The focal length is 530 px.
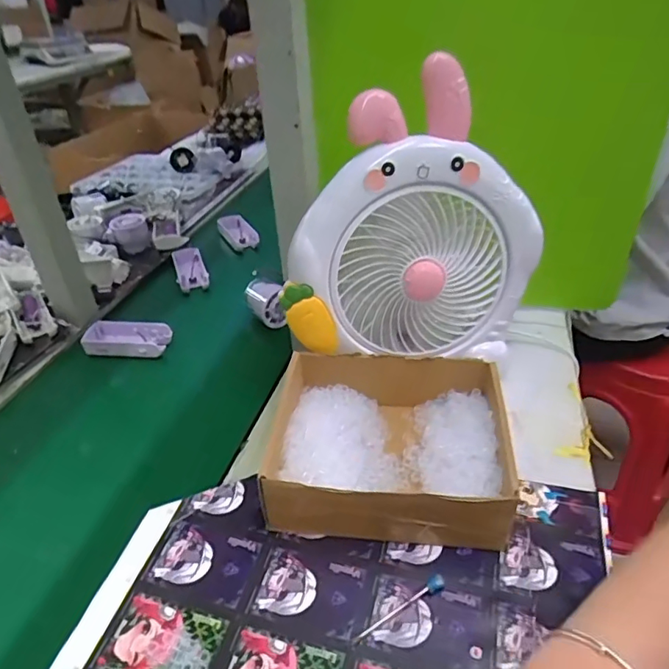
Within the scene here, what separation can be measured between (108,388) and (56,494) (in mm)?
147

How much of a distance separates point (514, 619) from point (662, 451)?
90.2 cm

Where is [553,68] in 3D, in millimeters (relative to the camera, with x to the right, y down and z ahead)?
(217, -264, 524)

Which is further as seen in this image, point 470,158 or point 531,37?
point 470,158

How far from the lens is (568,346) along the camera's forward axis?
0.652 m

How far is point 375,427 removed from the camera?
54.4cm

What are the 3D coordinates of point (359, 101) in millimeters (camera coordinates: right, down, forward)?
(23, -209, 474)

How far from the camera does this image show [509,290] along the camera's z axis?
1.873ft

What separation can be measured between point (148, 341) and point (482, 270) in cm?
42.7

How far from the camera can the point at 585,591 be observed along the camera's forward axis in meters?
0.408

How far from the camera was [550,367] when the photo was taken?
0.618 m

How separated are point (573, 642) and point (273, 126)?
475mm

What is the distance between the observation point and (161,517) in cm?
46.8

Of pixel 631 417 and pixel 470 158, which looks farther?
pixel 631 417

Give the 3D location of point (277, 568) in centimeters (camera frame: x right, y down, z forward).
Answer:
(-4.7, 19.3, 43.8)

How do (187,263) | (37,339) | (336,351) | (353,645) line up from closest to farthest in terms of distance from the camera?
(353,645) < (336,351) < (37,339) < (187,263)

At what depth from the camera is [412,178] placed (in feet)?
1.629

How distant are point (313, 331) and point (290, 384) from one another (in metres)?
0.062

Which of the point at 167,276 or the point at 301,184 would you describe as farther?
the point at 167,276

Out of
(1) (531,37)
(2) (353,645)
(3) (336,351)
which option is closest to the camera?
(2) (353,645)

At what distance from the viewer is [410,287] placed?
53.5cm

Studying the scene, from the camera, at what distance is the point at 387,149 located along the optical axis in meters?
0.485

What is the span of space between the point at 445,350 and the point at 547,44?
0.305 m
